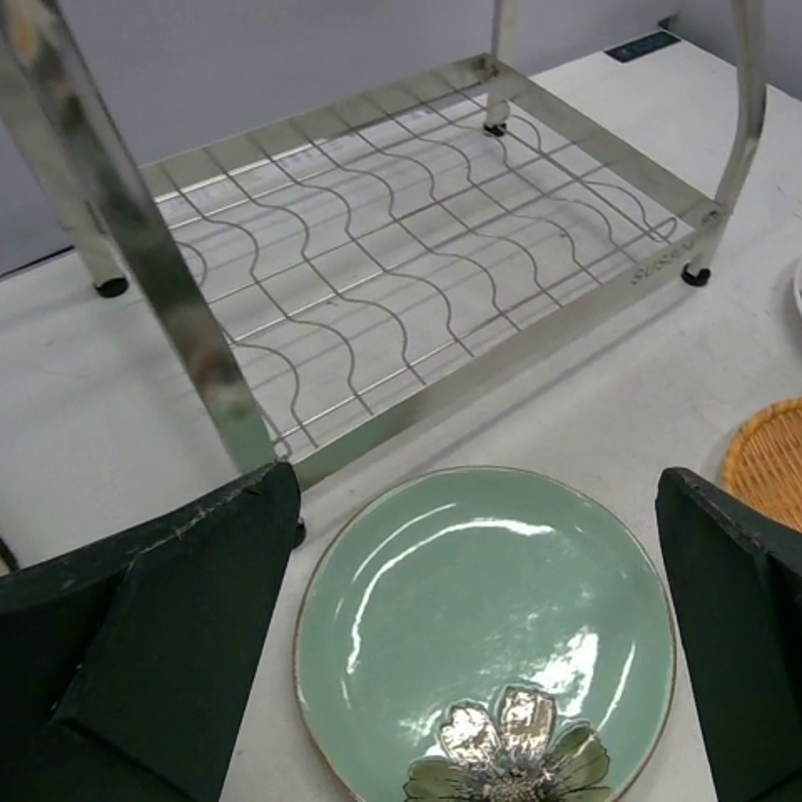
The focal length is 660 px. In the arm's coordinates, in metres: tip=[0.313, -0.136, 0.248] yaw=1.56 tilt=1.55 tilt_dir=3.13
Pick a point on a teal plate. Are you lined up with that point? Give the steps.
Teal plate: at (485, 652)
Where the gripper would land if lowered vertically: (454, 722)
Error right in the picture ~ 0.015 m
Error up in the picture ~ 0.036 m
Picture right, in the arm's axes = (cos(yaw), sin(yaw)) = (cos(1.56), sin(1.56)) = (0.011, 1.000)
Picture up, in the arm's axes = (-sin(yaw), cos(yaw)) = (-1.000, 0.011)
Move = error right * picture right + error up * picture up = 0.015 * (0.011, 1.000) + 0.036 * (-1.000, 0.011) = (-0.036, 0.015) m
Target = tip + move = (0.313, -0.136) + (-0.036, 0.015) = (0.277, -0.121) m
Length of the move = sqrt((-0.036)**2 + 0.015**2) = 0.039 m
Lined up (within 0.02 m)? 0.039 >= 0.02, so no
